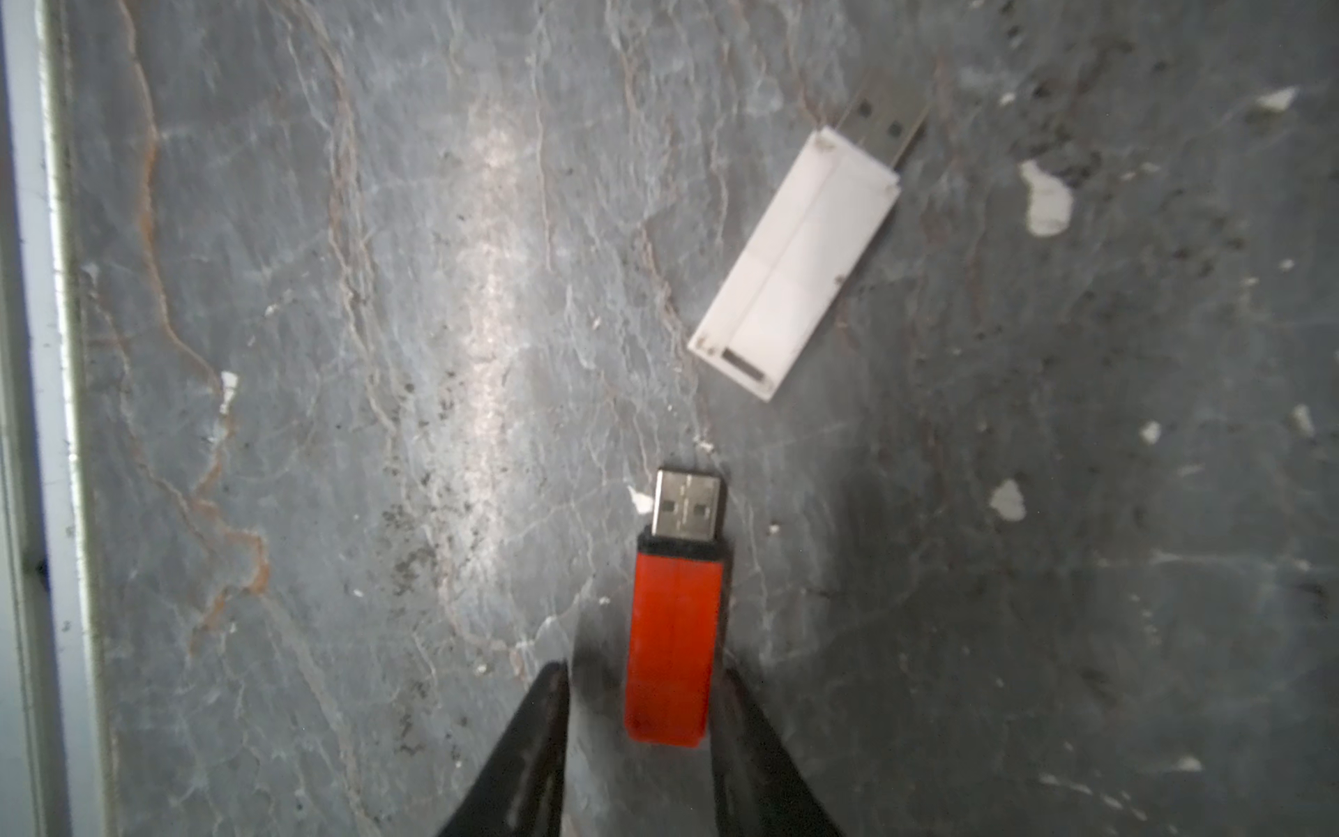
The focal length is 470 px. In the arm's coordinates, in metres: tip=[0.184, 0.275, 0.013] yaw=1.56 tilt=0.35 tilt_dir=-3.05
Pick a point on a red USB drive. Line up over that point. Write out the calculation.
Red USB drive: pixel (673, 646)
Where the gripper would land: (648, 687)
Error right in the image ≈ 0.005 m
Error up in the image ≈ 0.010 m
Image right, in the arm's axes = (cos(yaw), sin(yaw)) = (cos(1.56), sin(1.56)) = (0.011, 1.000)
Image up, in the arm's axes = (-sin(yaw), cos(yaw)) = (-1.000, 0.011)
Move = error right * image right + error up * image up = 0.005 * (0.011, 1.000) + 0.010 * (-1.000, 0.011) = (-0.010, 0.005) m
Goal = tip + move = (0.184, 0.275) + (-0.010, 0.005) = (0.174, 0.280) m
Distance to move = sqrt((-0.010)^2 + 0.005^2) = 0.011 m
Lined up to begin with (within 0.02 m)? 0.011 < 0.02, so yes
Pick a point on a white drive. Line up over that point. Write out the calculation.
White drive: pixel (796, 268)
Where the gripper would land: (648, 687)
Error right in the image ≈ 0.025 m
Error up in the image ≈ 0.076 m
Image right, in the arm's axes = (cos(yaw), sin(yaw)) = (cos(1.56), sin(1.56)) = (0.011, 1.000)
Image up, in the arm's axes = (-sin(yaw), cos(yaw)) = (-1.000, 0.011)
Move = error right * image right + error up * image up = 0.025 * (0.011, 1.000) + 0.076 * (-1.000, 0.011) = (-0.076, 0.026) m
Goal = tip + move = (0.184, 0.275) + (-0.076, 0.026) = (0.108, 0.301) m
Distance to move = sqrt((-0.076)^2 + 0.026^2) = 0.080 m
Lined up to begin with (within 0.02 m)? 0.080 >= 0.02, so no
